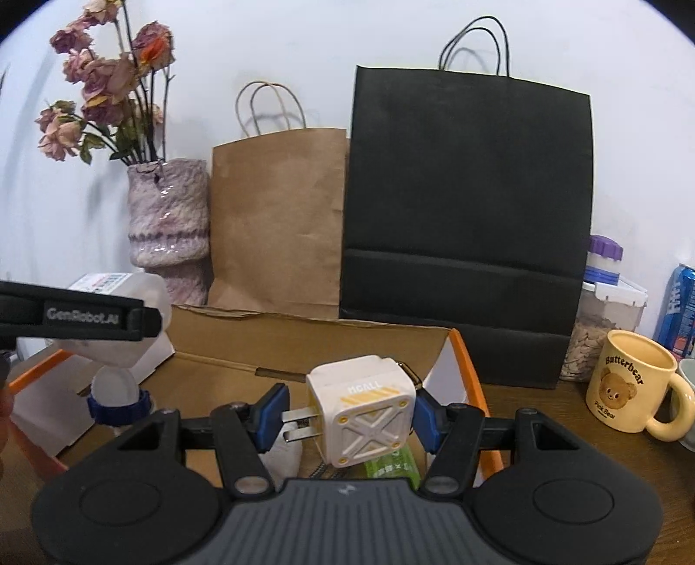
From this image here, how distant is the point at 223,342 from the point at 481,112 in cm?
35.6

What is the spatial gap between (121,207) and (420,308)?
62.1 centimetres

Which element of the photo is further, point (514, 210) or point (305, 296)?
point (305, 296)

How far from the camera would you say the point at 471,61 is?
0.31m

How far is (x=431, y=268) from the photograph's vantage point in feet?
1.01

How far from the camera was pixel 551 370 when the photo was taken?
30.1 cm

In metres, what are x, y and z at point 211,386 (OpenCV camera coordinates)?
(-0.140, 0.073, 0.302)

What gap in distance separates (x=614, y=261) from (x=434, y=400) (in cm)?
31.1

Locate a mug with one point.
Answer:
[631, 387]

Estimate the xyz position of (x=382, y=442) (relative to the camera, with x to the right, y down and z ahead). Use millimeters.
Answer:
(14, 53, 126)

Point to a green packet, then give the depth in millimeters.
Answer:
(390,467), 164 millimeters

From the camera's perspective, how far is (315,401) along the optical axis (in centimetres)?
12.4

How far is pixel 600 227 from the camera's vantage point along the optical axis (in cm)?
33.9

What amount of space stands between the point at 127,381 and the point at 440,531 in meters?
0.25

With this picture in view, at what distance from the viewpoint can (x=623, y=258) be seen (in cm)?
34.1

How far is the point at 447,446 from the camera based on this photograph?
0.237 feet

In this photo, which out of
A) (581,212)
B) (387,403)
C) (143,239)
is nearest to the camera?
(387,403)

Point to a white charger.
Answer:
(362, 409)

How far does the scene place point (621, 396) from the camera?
22.3 centimetres

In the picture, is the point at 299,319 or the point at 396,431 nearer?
the point at 396,431
